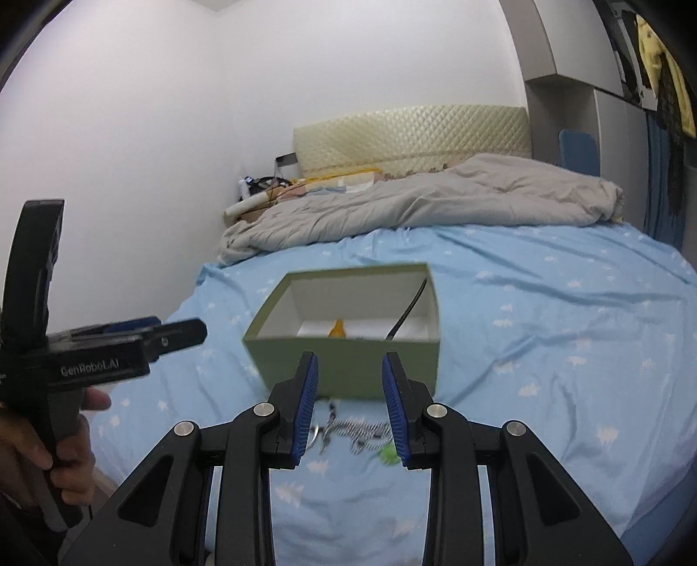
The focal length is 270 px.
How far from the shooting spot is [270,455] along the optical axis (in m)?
0.063

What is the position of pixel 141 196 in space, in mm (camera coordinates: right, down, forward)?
(-965, -449, 937)

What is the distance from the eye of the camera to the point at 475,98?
4.635ft

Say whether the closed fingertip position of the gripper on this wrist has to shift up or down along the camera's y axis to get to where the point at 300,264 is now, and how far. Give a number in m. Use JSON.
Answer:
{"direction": "up", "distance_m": 0.113}

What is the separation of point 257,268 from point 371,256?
36.6 centimetres

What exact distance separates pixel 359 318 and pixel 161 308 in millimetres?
1098

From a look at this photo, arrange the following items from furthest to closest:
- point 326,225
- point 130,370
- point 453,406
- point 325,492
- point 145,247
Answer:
point 145,247 → point 326,225 → point 453,406 → point 325,492 → point 130,370

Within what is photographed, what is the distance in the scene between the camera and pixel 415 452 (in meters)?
0.064

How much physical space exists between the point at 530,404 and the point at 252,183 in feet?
6.728

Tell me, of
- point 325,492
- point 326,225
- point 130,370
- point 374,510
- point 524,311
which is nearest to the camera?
point 130,370

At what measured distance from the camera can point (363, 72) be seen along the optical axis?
146.9 cm

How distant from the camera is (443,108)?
145.2 centimetres

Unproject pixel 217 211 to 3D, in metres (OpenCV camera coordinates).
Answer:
(-0.838, -0.520, 1.559)

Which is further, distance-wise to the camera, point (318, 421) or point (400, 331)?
point (400, 331)

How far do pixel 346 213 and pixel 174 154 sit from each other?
1.105 metres

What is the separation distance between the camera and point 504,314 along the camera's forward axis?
0.411 m

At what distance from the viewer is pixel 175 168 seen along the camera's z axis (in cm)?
114.5

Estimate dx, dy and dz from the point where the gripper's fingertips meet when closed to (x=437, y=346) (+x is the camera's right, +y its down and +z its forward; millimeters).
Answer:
(95, 22, 138)

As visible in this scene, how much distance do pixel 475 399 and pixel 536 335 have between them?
17.0 centimetres

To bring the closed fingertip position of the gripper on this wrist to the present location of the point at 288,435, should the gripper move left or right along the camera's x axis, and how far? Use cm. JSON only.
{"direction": "left", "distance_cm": 1.8}

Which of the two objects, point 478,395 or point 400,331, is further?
point 400,331

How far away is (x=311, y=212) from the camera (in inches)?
42.72

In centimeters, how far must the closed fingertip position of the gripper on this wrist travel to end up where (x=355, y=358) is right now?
17.7

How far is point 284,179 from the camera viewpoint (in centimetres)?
195.9

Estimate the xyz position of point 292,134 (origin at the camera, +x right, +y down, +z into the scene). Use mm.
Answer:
(-410, -1198, 1781)

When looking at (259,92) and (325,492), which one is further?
(259,92)

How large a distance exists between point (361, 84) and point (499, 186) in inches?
51.46
